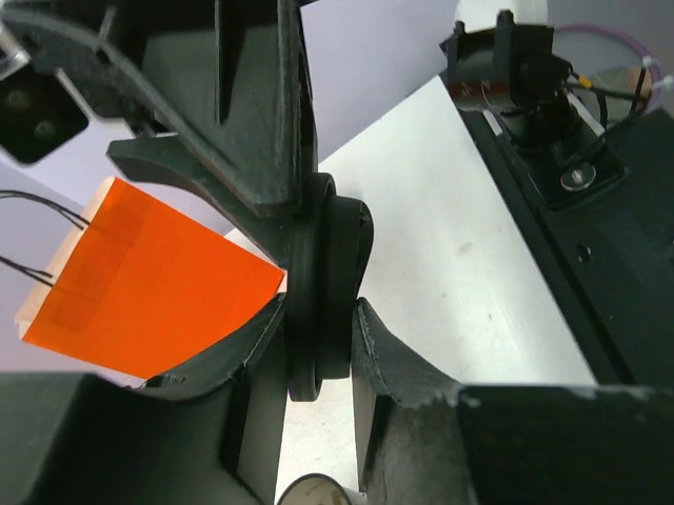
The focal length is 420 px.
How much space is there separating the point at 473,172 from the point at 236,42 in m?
0.401

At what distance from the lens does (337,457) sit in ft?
1.386

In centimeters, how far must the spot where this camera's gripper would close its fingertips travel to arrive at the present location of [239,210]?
5.2

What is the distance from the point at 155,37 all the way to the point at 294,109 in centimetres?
6.5

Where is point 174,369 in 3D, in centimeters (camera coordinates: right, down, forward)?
(-3.2, 2.2, 8.2)

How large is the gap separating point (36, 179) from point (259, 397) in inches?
36.65

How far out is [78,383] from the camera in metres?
0.033

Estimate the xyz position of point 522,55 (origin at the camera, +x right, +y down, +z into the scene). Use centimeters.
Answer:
(15.3, -16.4, 33.3)

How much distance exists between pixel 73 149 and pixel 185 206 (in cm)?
22.8

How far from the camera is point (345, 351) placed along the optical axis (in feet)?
0.440

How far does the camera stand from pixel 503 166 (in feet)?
1.532

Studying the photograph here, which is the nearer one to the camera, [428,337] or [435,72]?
[428,337]

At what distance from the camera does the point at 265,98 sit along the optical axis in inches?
5.38

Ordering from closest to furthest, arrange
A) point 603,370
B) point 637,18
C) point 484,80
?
point 603,370
point 484,80
point 637,18

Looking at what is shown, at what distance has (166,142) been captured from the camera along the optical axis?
18.9 centimetres

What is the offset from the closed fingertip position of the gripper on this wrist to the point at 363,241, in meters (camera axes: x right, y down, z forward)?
(0.016, -0.023, 0.004)

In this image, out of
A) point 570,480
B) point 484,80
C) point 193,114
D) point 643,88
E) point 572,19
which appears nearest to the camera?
point 570,480

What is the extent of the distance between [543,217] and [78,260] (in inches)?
19.51

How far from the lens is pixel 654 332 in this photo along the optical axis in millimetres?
299

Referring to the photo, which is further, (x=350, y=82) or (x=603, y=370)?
(x=350, y=82)

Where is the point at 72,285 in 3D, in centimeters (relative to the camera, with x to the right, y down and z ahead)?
(-29.0, 3.1, 45.3)

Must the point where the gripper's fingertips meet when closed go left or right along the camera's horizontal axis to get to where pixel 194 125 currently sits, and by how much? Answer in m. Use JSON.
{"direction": "left", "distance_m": 0.042}

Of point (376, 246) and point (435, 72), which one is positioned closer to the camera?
point (376, 246)

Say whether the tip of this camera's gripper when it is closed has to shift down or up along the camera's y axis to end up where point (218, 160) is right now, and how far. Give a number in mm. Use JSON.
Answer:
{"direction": "up", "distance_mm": 47}

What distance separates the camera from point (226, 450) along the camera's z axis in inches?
2.53

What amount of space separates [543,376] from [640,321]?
81 mm

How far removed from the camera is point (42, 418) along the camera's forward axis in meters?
0.031
